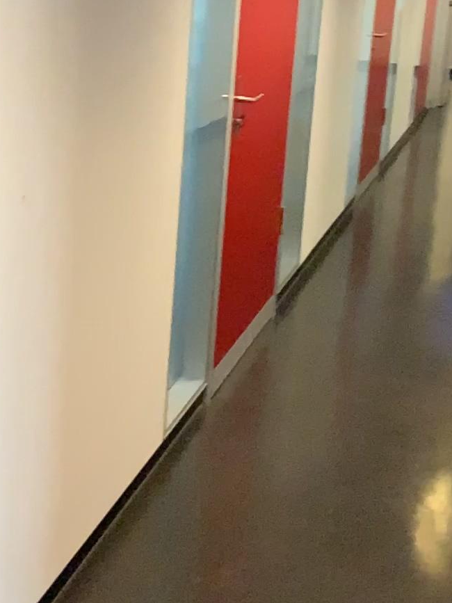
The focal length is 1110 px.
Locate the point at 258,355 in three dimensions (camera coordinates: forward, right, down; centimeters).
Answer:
(437, 13, 21)

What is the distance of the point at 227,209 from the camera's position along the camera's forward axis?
13.0 feet

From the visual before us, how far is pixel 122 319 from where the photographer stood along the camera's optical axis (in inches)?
115

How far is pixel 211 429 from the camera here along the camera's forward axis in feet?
12.3

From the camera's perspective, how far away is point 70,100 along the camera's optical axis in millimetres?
2358

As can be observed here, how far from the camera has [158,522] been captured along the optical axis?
315cm

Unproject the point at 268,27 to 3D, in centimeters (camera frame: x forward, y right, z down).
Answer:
(414, 16, -104)

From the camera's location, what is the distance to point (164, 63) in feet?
9.68

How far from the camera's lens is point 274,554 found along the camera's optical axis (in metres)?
3.04

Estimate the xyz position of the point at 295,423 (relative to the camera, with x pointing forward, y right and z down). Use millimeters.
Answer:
(3807, 231, 406)

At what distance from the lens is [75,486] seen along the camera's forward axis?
280 centimetres

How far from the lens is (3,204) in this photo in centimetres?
216
